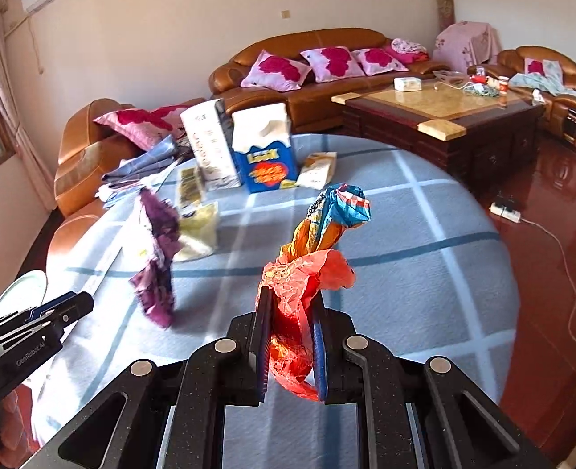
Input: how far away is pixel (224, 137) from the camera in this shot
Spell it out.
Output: fourteen inches
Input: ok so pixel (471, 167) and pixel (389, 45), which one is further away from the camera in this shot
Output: pixel (389, 45)
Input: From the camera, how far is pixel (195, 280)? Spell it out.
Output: eleven inches
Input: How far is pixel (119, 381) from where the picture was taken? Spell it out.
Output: two inches
